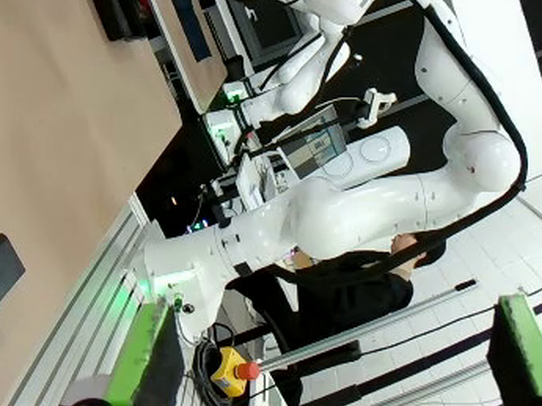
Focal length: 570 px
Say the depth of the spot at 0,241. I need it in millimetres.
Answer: 343 millimetres
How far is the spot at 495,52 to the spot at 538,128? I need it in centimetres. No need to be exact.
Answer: 89 centimetres
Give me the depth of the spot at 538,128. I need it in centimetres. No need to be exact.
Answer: 510 centimetres
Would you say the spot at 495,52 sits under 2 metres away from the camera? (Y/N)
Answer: N
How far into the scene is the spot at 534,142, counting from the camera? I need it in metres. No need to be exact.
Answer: 5.15 metres
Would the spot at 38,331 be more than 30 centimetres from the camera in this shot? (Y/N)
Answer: Y
